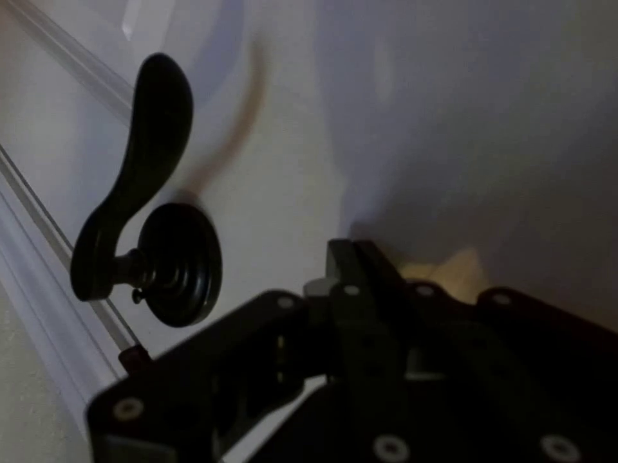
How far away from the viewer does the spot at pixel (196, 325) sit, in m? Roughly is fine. 0.23 meters
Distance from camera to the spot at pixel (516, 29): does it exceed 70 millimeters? yes
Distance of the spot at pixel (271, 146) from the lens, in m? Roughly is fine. 0.21 meters
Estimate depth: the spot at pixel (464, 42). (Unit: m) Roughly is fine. 0.16 meters
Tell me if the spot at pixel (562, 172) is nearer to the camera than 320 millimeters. yes
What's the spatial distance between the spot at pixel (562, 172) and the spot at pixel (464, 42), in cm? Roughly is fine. 5 centimeters
